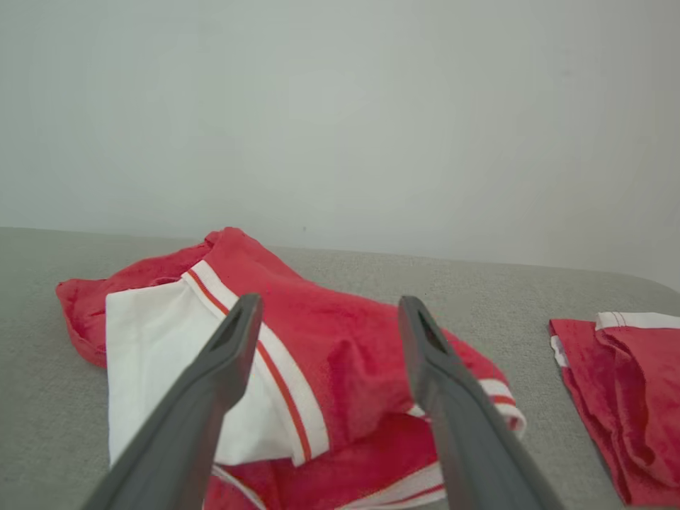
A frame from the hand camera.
Operator: Depth reading at the surface at (420, 86)?
Robot: 0.561 meters
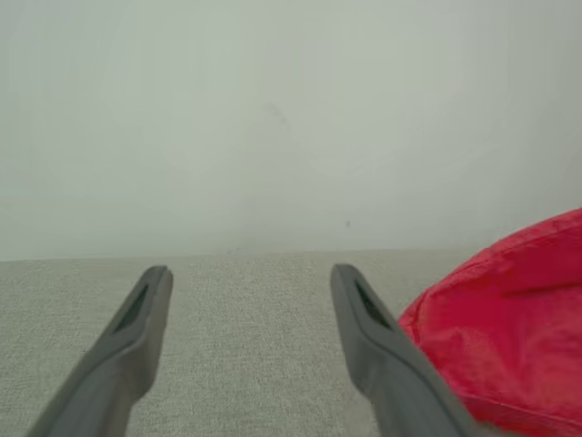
Operator: Depth reading at the surface at (102, 435)?
Robot: 0.060 meters
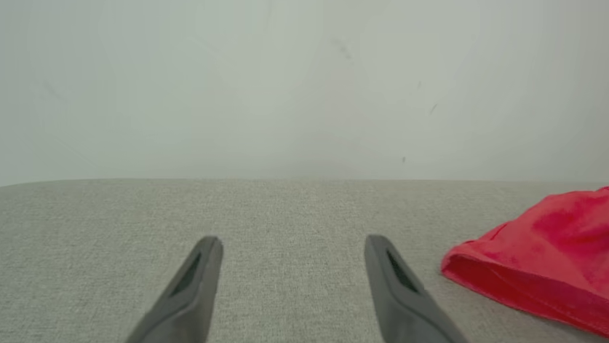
Operator: Depth reading at the surface at (293, 335)?
Robot: 0.171 meters
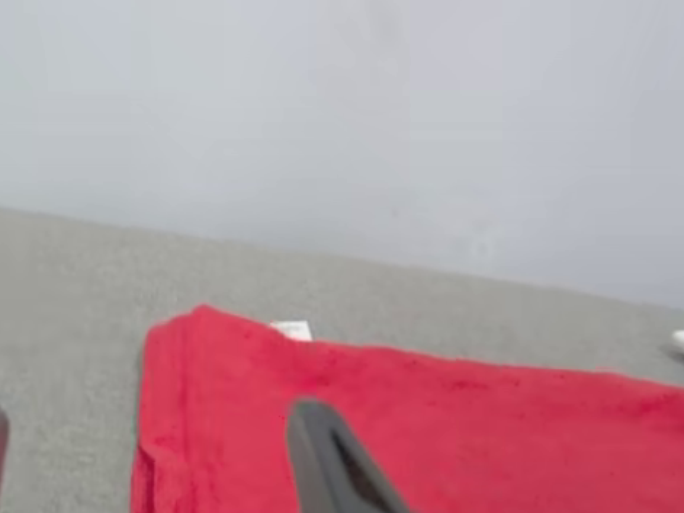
Operator: Depth reading at the surface at (588, 144)?
Robot: 0.707 meters
